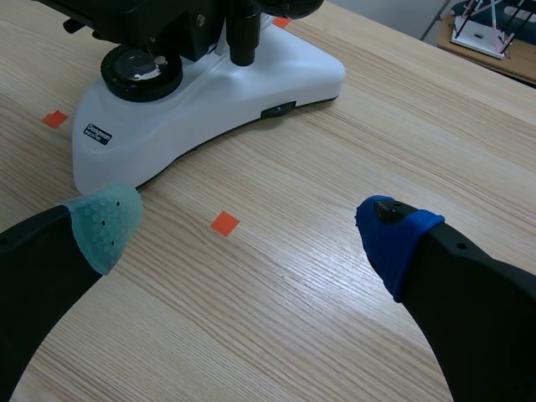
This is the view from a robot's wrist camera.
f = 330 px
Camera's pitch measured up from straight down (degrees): 29
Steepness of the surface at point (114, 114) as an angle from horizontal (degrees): 28
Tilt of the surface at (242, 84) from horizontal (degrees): 36
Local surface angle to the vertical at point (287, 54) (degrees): 74
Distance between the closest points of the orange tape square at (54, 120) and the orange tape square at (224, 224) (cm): 19.6
